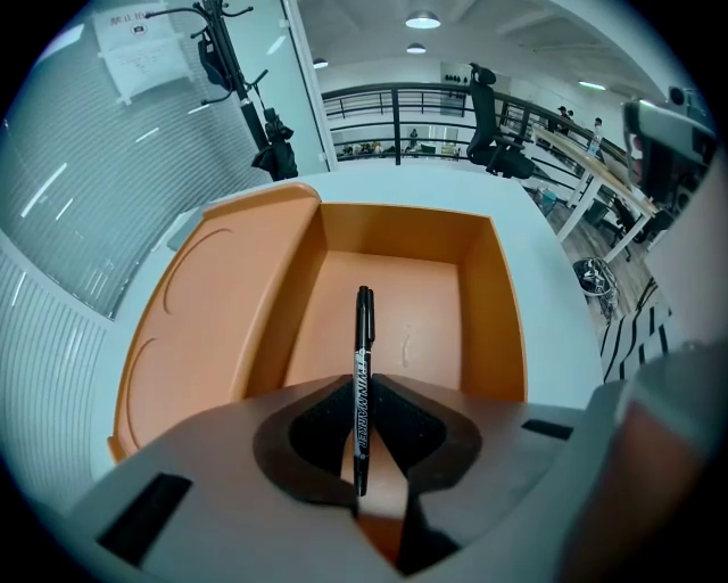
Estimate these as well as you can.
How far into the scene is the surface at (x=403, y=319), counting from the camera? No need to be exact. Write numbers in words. One hundred thirty-two millimetres
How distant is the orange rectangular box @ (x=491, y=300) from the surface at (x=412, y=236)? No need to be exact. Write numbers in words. Seventy-eight millimetres
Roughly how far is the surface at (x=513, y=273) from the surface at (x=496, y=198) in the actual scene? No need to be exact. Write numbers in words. One hundred forty-eight millimetres
